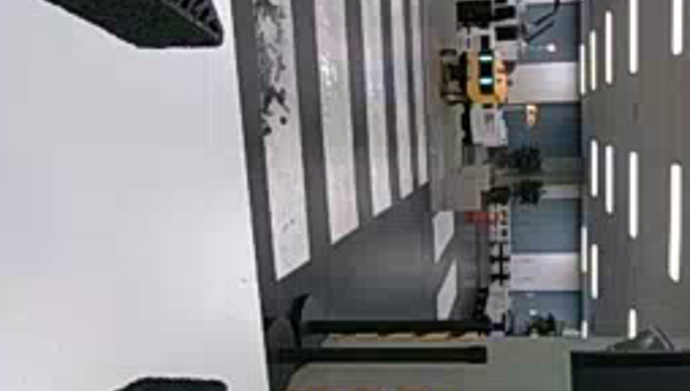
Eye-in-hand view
| farther target (the point at 153,109, the point at 373,202) | The point at 373,202 |
| greater camera distance (the point at 245,90, the point at 520,251) | The point at 520,251 |
| range to the point at 283,118 | 2.69 m |
| nearer item, the point at 273,107 vs the point at 321,50 | The point at 273,107 |
| 3D distance between the point at 321,50 and the point at 520,251 | 8.10 m |
| 3D dist the point at 283,118 to the point at 153,109 | 2.19 m |
